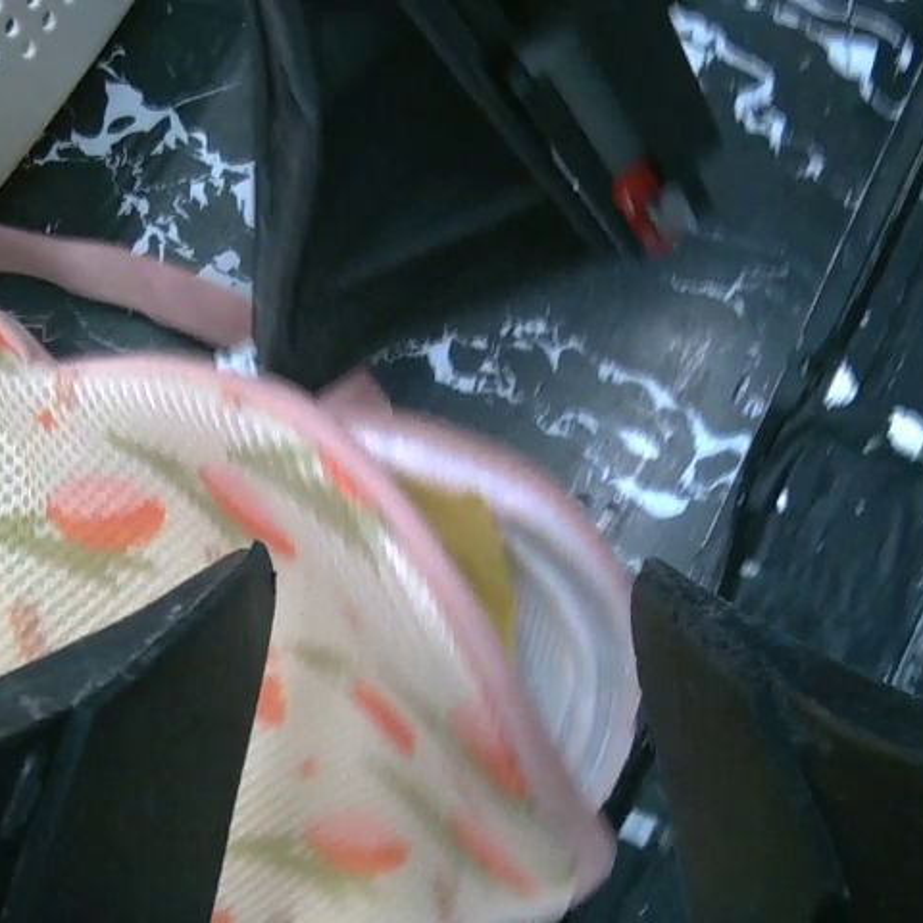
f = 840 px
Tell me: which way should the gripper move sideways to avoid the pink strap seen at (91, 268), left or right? right
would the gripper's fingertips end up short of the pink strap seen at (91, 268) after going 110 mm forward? yes
